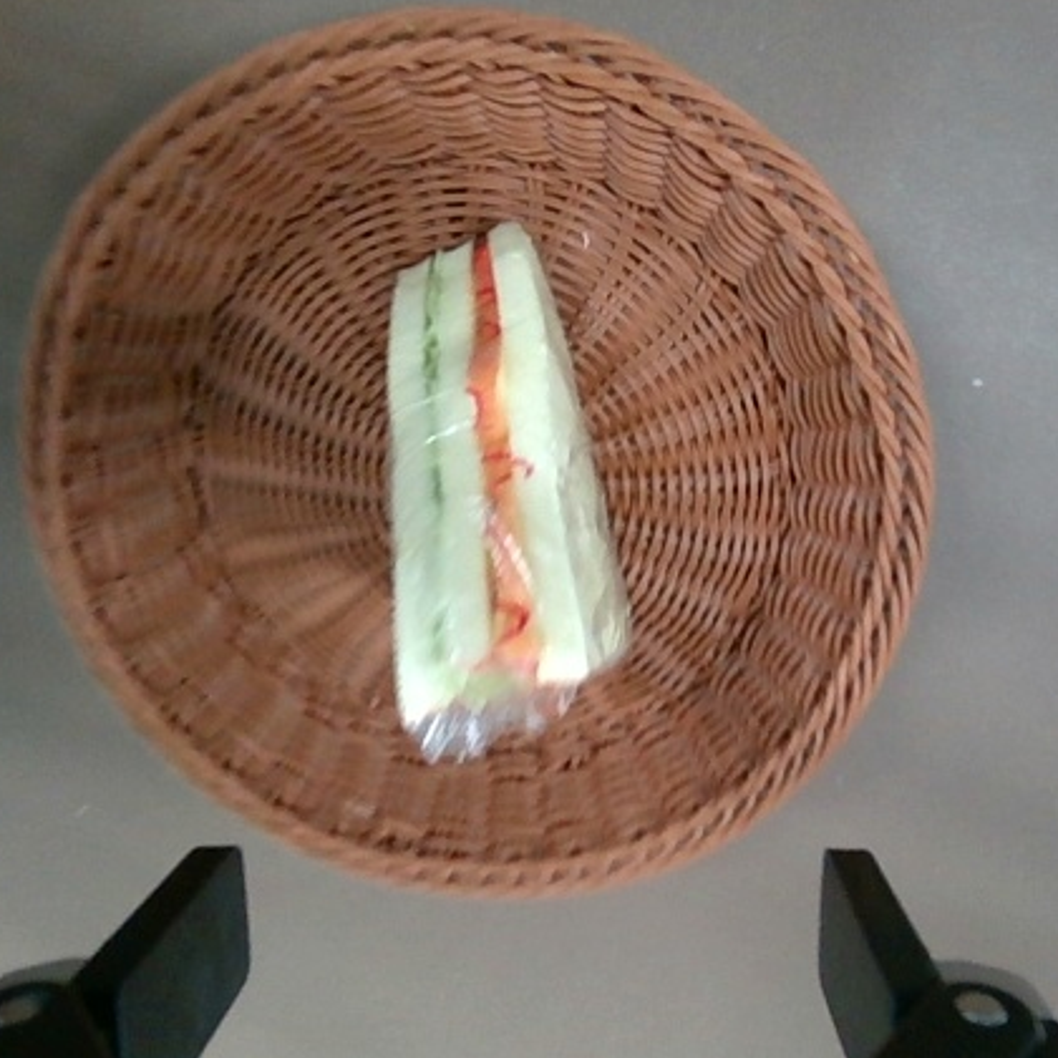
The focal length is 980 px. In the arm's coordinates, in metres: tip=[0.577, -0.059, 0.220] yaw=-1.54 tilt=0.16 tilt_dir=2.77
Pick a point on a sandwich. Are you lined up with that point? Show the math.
Sandwich: at (494, 497)
Spot straight below the gripper: (587, 642)
Error right in the picture ~ -0.026 m
Error up in the picture ~ 0.032 m
Picture right, in the arm's axes = (cos(yaw), sin(yaw)) = (cos(-1.54), sin(-1.54)) = (0.031, -1.000)
Picture up, in the arm's axes = (-sin(yaw), cos(yaw)) = (1.000, 0.031)
Move = error right * picture right + error up * picture up = -0.026 * (0.031, -1.000) + 0.032 * (1.000, 0.031) = (0.031, 0.027) m
Target = tip + move = (0.577, -0.059) + (0.031, 0.027) = (0.608, -0.032) m
Length of the move = sqrt(0.031**2 + 0.027**2) = 0.041 m
Lined up (within 0.02 m)? 0.041 >= 0.02, so no
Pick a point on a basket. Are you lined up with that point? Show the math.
Basket: at (182, 437)
Spot straight below the gripper: (587, 642)
Error right in the picture ~ -0.155 m
Error up in the picture ~ 0.031 m
Picture right, in the arm's axes = (cos(yaw), sin(yaw)) = (cos(-1.54), sin(-1.54)) = (0.031, -1.000)
Picture up, in the arm's axes = (-sin(yaw), cos(yaw)) = (1.000, 0.031)
Move = error right * picture right + error up * picture up = -0.155 * (0.031, -1.000) + 0.031 * (1.000, 0.031) = (0.026, 0.156) m
Target = tip + move = (0.577, -0.059) + (0.026, 0.156) = (0.603, 0.097) m
Length of the move = sqrt(0.026**2 + 0.156**2) = 0.158 m
Lined up (within 0.02 m)? 0.158 >= 0.02, so no
